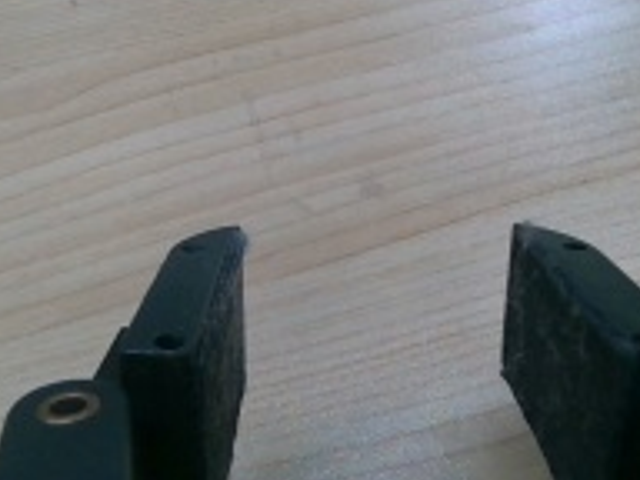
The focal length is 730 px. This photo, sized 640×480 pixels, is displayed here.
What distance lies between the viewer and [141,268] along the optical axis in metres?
0.16

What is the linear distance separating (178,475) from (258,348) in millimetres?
67

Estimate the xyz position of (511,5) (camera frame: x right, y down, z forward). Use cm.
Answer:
(5.4, -6.6, 20.4)

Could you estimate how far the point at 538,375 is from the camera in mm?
94

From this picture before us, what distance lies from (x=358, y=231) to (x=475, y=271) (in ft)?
0.09

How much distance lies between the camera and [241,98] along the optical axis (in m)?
0.19

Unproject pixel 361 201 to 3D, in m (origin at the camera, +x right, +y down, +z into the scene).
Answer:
(0.009, -0.009, 0.164)

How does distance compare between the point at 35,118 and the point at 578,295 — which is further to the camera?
the point at 35,118

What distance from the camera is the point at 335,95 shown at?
0.19 m

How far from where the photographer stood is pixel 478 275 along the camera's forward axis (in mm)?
150

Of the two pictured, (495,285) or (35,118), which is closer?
(495,285)

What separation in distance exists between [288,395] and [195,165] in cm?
6.5

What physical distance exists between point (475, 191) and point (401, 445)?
6.2cm

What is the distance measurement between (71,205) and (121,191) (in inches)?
0.47

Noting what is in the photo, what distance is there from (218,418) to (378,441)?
5.5 cm

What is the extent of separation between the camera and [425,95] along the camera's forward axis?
0.603 feet

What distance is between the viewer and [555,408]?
0.296ft

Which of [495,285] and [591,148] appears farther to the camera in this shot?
[591,148]

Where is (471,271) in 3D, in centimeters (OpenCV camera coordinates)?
(3.1, 0.7, 15.1)

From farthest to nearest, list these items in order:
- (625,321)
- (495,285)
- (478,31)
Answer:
(478,31) > (495,285) > (625,321)

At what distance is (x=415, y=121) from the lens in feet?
0.58

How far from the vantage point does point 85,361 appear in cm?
14.3

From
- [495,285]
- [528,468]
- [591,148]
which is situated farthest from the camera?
[591,148]
